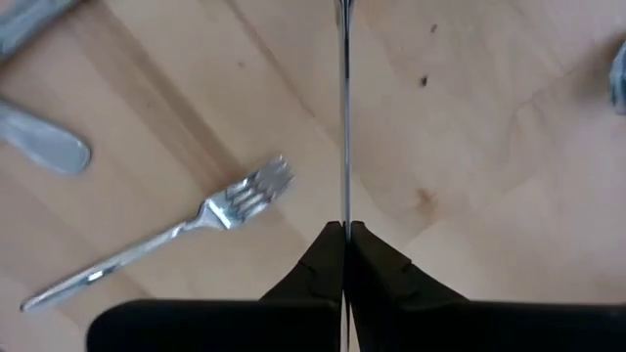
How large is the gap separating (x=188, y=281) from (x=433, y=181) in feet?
0.508

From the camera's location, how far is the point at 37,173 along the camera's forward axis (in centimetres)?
15.4

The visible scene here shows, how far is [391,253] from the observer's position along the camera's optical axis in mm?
79

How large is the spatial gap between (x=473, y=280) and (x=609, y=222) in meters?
0.099

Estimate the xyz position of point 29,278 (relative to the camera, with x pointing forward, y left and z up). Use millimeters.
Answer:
(170, 155, -55)

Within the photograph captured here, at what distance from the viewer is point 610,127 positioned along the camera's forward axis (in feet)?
0.616

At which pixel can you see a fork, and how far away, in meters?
(220, 210), 0.165 meters

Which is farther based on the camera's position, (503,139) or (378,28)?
(503,139)

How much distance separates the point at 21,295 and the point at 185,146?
0.127 m

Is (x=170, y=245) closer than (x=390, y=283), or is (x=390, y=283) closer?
(x=390, y=283)

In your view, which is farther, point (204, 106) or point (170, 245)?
point (170, 245)

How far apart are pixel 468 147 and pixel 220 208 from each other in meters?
0.142

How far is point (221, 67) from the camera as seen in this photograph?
0.151 m

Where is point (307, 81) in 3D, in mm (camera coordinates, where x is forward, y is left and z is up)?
(158, 3, 48)

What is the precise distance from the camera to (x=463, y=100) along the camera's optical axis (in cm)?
17.1

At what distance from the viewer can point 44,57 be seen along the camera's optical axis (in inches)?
5.51

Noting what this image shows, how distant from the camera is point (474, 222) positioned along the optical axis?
0.196 metres

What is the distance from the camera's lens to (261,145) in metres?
0.164
